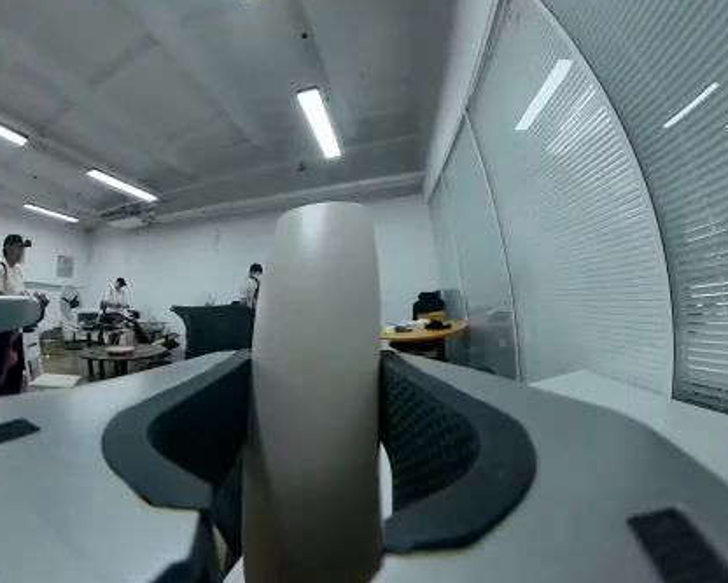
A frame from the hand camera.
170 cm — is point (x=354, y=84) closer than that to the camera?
No.

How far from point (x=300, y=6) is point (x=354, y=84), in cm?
117.5

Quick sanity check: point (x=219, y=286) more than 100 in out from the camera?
Yes.

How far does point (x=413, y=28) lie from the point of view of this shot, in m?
1.787

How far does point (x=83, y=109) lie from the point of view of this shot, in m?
1.676

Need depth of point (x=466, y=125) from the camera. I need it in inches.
67.5

